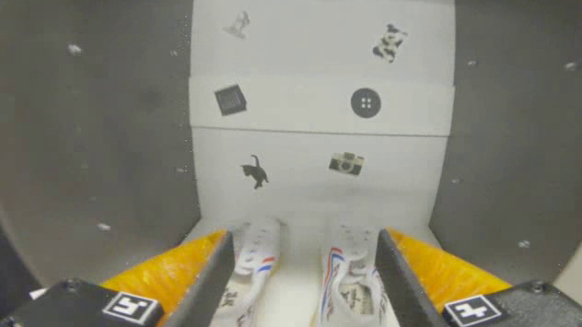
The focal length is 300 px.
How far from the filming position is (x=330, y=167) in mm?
387

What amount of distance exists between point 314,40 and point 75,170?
30.4cm

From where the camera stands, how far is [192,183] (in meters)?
0.403

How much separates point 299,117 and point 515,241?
0.289 meters

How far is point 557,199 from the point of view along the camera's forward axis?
0.154 m

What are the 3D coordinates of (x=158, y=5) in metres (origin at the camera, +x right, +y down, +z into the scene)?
(-0.144, -0.186, 0.256)

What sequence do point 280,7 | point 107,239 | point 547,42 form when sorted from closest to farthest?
point 547,42 → point 107,239 → point 280,7

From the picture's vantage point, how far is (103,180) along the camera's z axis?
221 millimetres

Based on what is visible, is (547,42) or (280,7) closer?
(547,42)

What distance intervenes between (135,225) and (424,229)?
37.1 centimetres

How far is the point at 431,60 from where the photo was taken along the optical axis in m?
0.330

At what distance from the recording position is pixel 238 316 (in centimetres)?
20.4

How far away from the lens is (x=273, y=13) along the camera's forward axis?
0.330 m

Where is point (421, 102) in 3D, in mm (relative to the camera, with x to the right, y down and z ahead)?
(164, -85, 348)

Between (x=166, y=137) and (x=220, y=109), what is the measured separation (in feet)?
0.284

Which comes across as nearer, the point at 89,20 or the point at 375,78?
the point at 89,20

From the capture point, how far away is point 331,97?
1.173 feet

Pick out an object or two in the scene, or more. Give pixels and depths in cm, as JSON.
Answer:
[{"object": "open shoe cabinet", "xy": [75, 87], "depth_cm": 17.4}]
